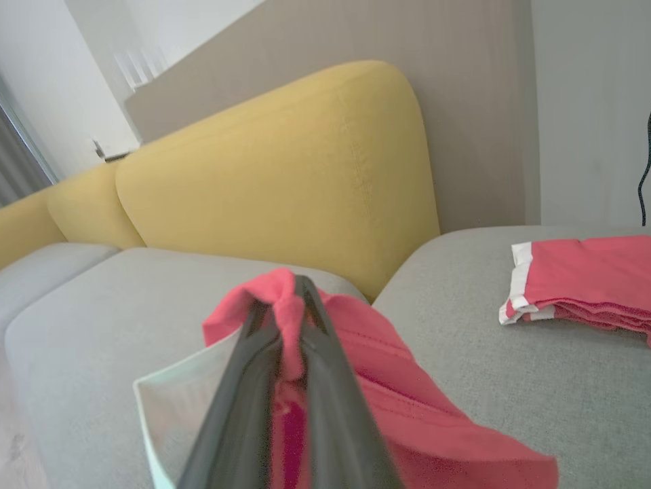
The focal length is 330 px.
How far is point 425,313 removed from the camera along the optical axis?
0.438m

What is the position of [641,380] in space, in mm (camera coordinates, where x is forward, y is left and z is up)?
(282, -258, -111)

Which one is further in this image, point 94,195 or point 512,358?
point 94,195

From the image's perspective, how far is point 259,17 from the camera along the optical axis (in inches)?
33.98

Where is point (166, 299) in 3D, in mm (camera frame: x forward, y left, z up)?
(697, 354, -123)

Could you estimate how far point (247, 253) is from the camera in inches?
35.41

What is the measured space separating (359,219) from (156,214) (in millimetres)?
806

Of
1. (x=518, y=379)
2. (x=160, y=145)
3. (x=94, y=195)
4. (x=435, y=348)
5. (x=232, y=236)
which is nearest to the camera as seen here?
(x=518, y=379)

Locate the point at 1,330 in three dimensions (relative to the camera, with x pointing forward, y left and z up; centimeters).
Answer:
(107.6, 123.2, -32.5)

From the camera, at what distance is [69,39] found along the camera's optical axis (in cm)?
136.0

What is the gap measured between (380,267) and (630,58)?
2.068 feet

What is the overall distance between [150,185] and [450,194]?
0.903 m

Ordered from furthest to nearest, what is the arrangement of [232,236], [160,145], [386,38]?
[160,145]
[232,236]
[386,38]

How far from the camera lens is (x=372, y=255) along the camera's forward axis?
2.248 ft

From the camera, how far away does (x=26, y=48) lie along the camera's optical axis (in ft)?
5.365

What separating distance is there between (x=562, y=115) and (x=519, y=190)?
0.639 ft

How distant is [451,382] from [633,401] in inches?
5.26

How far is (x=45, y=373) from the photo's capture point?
596 mm

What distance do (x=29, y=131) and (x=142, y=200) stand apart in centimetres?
213.9

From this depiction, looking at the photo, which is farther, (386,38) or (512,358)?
(386,38)

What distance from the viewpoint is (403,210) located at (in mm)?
700

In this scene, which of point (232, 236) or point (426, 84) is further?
point (232, 236)

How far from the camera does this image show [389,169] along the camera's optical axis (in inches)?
25.62
